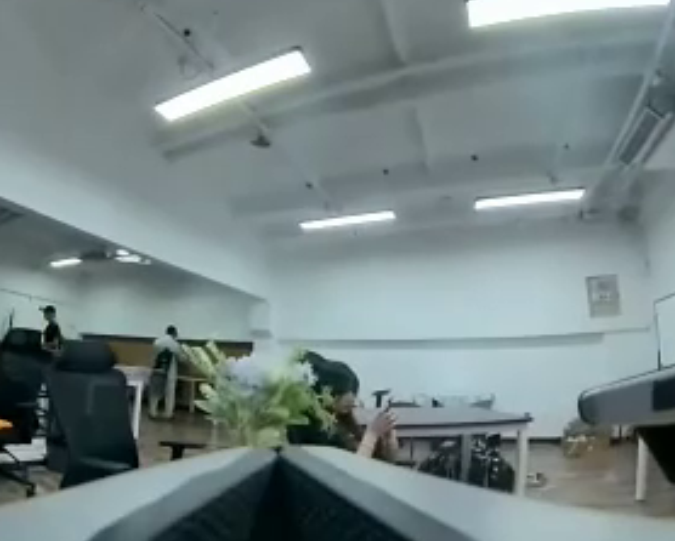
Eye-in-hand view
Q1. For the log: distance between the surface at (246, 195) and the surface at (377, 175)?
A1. roughly 1.74 m

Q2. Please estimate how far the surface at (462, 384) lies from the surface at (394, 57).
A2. roughly 3.93 m

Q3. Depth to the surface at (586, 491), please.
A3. roughly 2.62 m

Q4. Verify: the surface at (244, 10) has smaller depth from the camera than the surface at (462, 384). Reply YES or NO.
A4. YES

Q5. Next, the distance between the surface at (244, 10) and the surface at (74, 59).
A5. roughly 1.59 m

